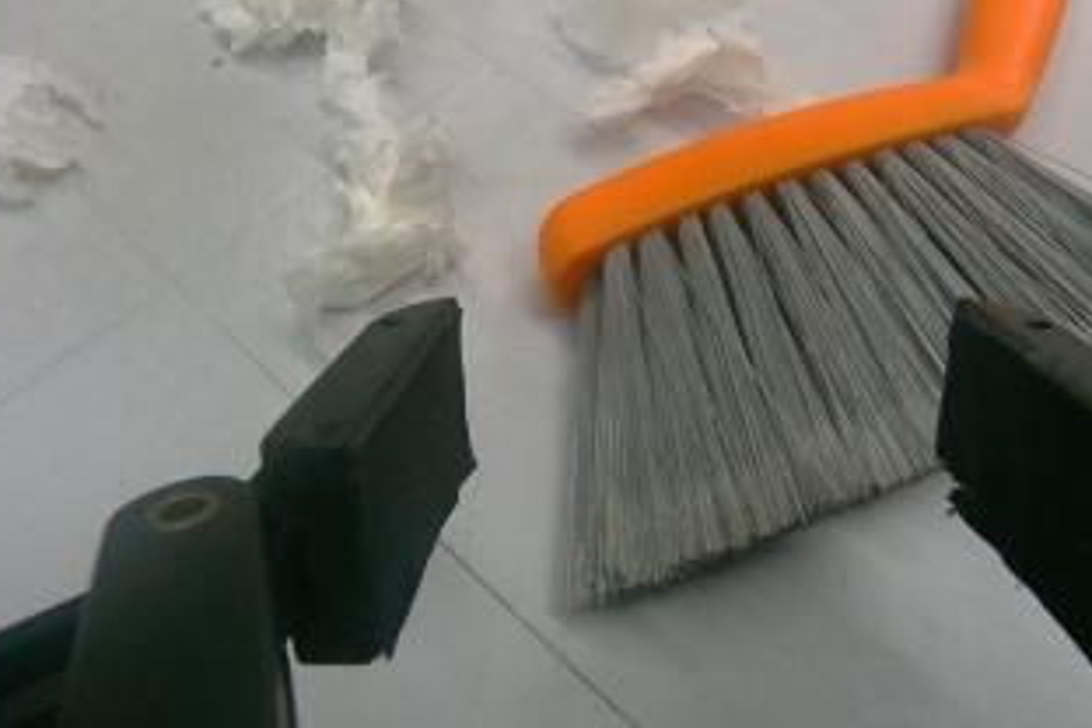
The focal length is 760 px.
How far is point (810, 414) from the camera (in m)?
0.133
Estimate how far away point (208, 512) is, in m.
0.065
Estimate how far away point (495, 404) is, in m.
0.146
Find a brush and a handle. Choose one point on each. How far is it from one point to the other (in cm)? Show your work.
Brush: at (768, 264), depth ≈ 14.9 cm
Handle: at (813, 138), depth ≈ 16.1 cm
Difference in the image plane ≈ 3.0 cm
Depth difference = 16.1 - 14.9 = 1.2 cm
Straight-line distance = sqrt(difference in the image plane^2 + depth difference^2) = sqrt(3.0^2 + 1.2^2) = 3.2 cm
